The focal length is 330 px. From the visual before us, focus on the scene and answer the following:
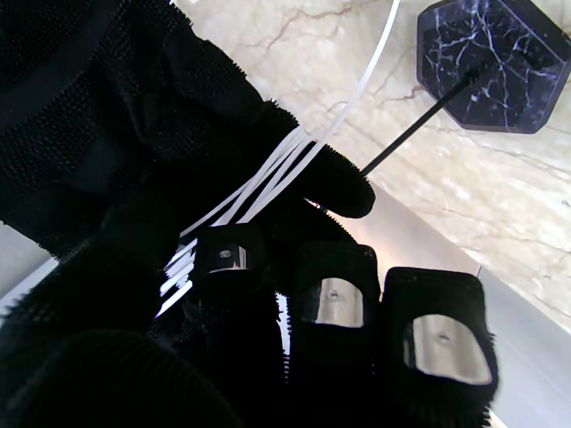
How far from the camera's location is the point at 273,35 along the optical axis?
42.6 cm

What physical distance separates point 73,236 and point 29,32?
5.8 centimetres

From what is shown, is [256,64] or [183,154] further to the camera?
[256,64]

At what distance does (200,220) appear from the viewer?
113 millimetres

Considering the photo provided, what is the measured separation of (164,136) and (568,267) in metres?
0.33

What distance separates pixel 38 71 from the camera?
87 millimetres

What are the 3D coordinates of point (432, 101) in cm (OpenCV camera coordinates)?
(11.9, -9.1, 27.8)

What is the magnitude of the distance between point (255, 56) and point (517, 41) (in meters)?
0.43

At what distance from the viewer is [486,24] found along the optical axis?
179 millimetres

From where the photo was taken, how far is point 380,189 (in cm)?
50.8

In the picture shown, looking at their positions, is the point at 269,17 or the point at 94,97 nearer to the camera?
the point at 94,97

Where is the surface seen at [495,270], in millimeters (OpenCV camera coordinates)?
(239, 65, 387)

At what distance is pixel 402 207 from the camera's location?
1.585ft

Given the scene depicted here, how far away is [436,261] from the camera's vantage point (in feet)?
1.51

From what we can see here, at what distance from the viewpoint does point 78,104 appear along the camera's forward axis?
0.311 ft

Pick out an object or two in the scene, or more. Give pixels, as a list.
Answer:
- earphone cable [295, 172]

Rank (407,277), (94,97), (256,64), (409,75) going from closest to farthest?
(407,277), (94,97), (409,75), (256,64)

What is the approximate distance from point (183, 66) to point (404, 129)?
280 mm
